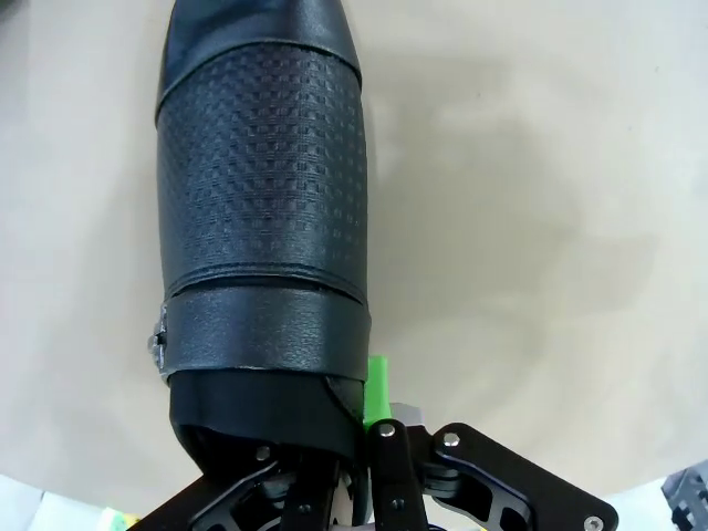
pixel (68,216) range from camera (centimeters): 17.9
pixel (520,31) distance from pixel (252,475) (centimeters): 19.6
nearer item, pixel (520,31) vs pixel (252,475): pixel (252,475)
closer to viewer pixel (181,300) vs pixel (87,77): pixel (181,300)
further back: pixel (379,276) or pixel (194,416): pixel (379,276)
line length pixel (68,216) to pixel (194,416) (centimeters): 15.7
